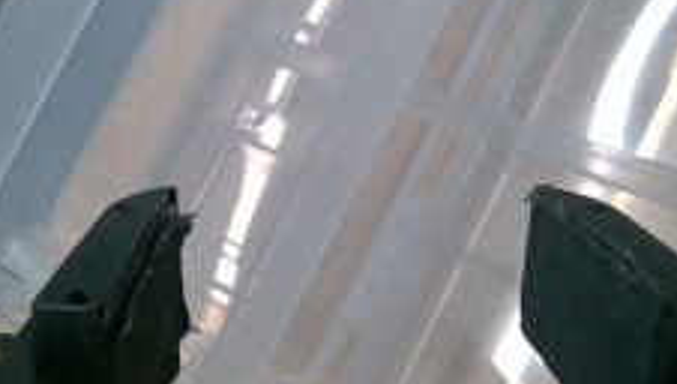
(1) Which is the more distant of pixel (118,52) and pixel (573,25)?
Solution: Pixel (118,52)
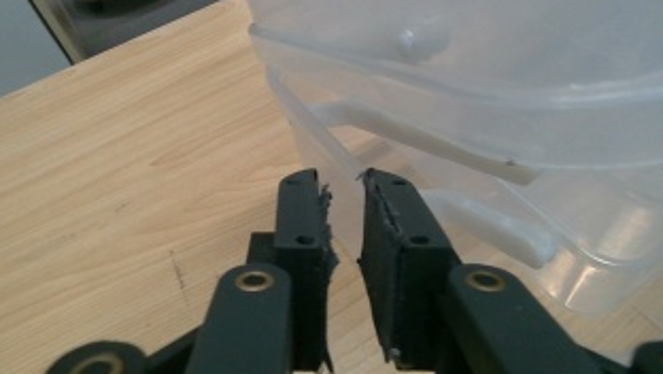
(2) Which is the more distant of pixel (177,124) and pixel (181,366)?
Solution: Pixel (177,124)
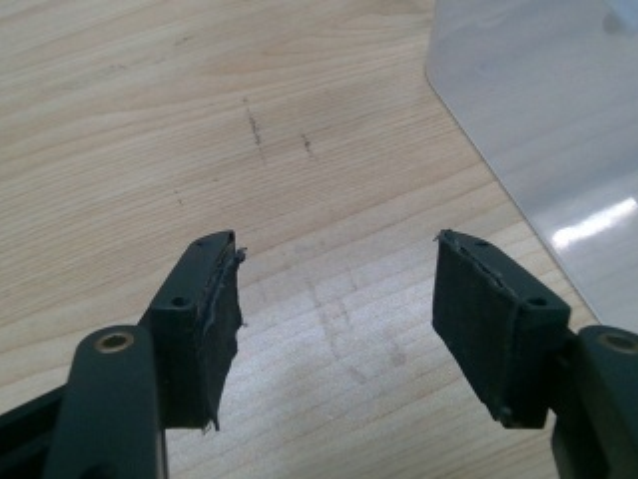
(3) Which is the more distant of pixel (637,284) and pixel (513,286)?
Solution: Pixel (637,284)
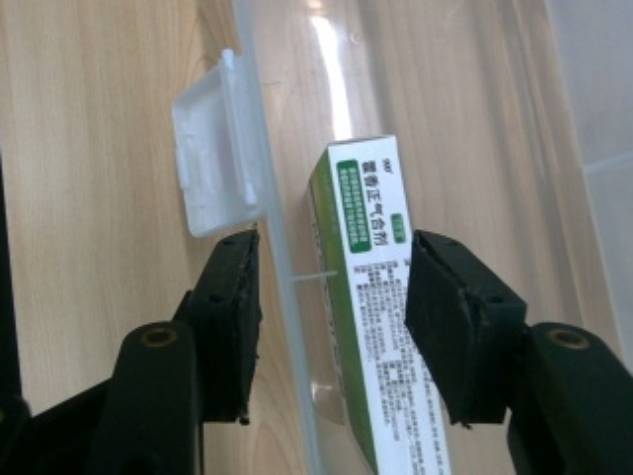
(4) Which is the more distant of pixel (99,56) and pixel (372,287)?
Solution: Pixel (99,56)
